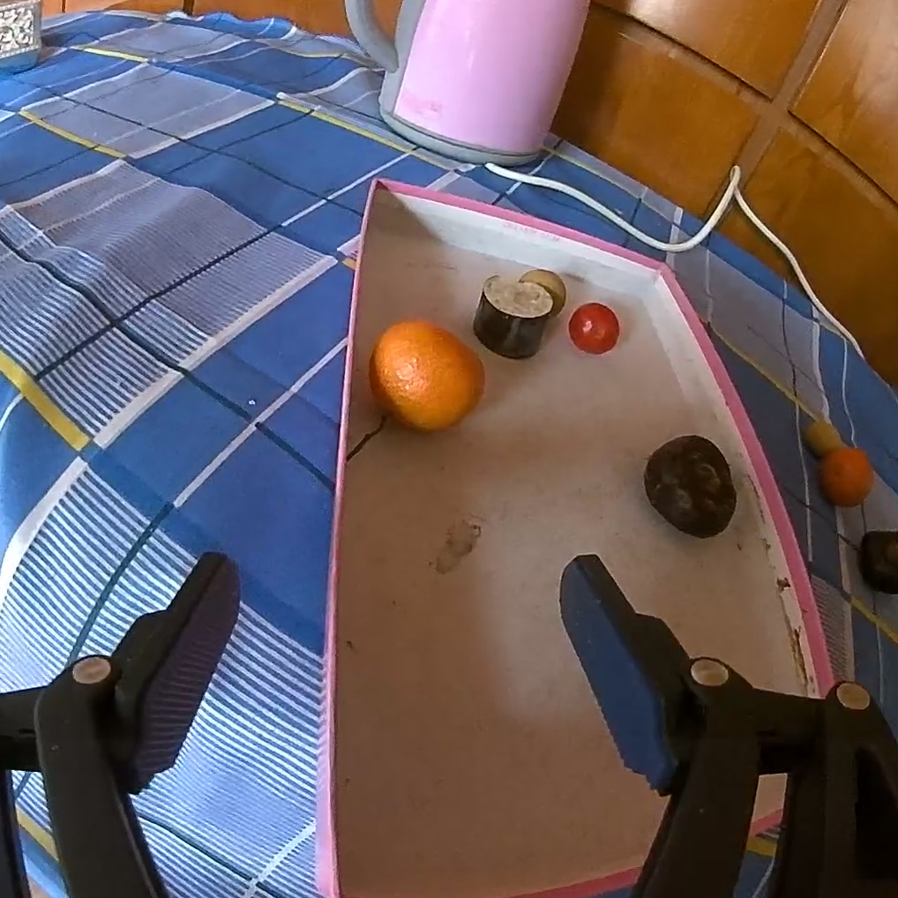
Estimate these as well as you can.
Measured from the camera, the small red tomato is 24.2cm away.
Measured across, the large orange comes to 3.9cm.
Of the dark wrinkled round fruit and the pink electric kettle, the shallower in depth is the dark wrinkled round fruit.
